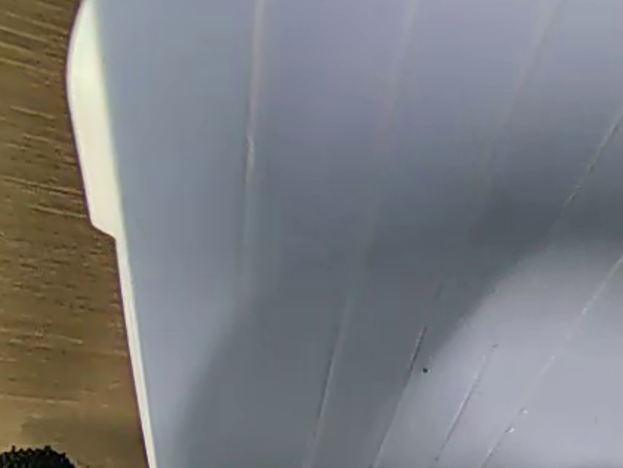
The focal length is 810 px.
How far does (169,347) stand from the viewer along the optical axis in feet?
0.348

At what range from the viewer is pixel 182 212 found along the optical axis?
8.9 cm

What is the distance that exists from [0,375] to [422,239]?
0.077 meters

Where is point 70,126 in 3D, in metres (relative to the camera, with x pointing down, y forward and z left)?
(-0.011, 0.095, 0.025)

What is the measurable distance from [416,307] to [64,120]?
0.146 feet

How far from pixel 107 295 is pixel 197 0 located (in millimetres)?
58

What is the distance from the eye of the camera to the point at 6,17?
0.084m

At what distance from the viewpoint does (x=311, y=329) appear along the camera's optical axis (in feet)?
0.338

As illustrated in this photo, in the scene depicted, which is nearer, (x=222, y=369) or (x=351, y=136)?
(x=351, y=136)

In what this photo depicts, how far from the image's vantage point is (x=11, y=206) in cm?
10.5

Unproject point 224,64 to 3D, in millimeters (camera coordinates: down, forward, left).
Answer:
(-15, 75, 7)

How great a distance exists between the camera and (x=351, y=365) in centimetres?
10.8

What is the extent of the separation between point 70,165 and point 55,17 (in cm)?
2.0

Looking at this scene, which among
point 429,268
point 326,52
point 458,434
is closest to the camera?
point 326,52

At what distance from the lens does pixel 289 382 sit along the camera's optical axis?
11.1 cm

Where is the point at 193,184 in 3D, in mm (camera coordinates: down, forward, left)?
(-5, 85, 11)

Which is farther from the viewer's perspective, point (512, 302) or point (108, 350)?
point (108, 350)

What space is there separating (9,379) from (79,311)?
0.074ft

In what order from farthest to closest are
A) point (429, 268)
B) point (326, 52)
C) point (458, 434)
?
point (458, 434), point (429, 268), point (326, 52)

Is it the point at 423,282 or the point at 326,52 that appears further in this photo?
the point at 423,282

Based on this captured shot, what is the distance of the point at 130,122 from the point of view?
0.081 meters

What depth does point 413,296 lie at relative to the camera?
0.322 feet

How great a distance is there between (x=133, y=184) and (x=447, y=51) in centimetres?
3.4
